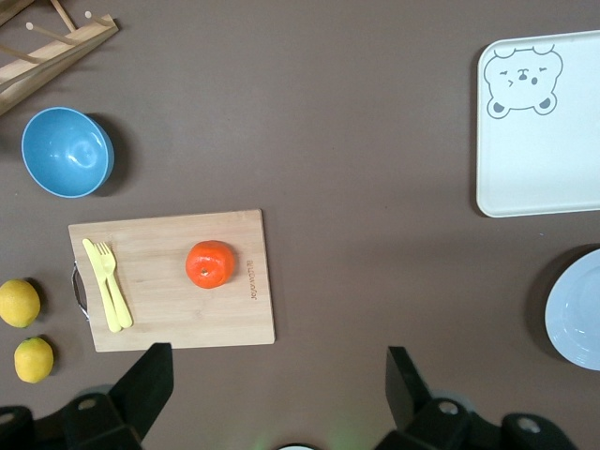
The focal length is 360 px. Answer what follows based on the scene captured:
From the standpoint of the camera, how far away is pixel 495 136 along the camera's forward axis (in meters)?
0.56

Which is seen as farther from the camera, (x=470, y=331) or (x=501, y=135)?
(x=470, y=331)

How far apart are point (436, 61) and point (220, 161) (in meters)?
0.37

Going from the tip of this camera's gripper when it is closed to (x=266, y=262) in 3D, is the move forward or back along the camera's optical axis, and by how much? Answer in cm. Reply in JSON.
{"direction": "forward", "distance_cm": 44.7}

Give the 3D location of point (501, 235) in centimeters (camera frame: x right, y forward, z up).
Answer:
(32.9, 60.0, -1.1)

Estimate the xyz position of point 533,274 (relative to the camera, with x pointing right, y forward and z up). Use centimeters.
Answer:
(39.1, 61.1, -7.7)

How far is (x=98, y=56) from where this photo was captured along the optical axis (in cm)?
56.5

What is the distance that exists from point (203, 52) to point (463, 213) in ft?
1.59

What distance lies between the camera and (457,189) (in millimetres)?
587

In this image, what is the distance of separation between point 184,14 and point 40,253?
0.47m

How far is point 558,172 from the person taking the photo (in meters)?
0.57

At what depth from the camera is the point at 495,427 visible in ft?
0.34

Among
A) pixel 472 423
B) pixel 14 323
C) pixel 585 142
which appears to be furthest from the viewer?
pixel 14 323

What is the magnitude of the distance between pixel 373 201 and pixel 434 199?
0.10m

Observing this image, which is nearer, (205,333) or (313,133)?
(313,133)

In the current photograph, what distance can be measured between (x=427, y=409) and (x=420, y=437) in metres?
0.02

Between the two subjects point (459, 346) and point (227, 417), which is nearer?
point (459, 346)

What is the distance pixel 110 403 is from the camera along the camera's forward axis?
4.19 inches

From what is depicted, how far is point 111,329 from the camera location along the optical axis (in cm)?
63.6

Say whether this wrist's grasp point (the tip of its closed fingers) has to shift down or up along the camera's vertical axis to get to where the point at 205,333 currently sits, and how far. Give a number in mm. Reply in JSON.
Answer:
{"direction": "down", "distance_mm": 122}

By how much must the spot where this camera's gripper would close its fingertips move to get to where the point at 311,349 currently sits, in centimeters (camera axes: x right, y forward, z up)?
(2.6, 48.8, -15.4)

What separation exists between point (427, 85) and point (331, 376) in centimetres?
52.0

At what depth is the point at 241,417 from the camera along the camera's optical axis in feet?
2.25

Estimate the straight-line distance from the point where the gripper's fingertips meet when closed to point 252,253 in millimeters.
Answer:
450

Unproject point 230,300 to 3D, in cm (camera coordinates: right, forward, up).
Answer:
(-12.5, 62.7, -12.3)

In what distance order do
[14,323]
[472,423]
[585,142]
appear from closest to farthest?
[472,423] < [585,142] < [14,323]

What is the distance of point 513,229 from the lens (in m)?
0.60
